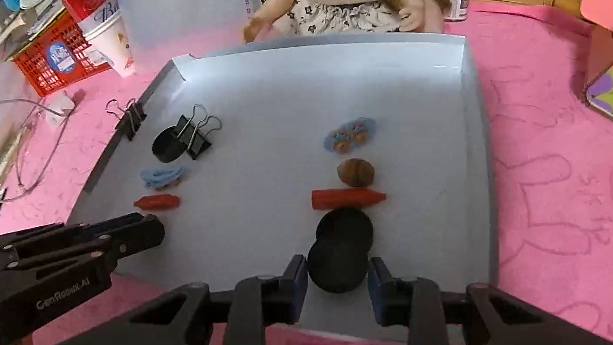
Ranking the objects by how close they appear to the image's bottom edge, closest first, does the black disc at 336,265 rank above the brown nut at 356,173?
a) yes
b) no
a
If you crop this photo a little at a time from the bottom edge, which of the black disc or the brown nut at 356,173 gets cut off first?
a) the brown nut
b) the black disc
b
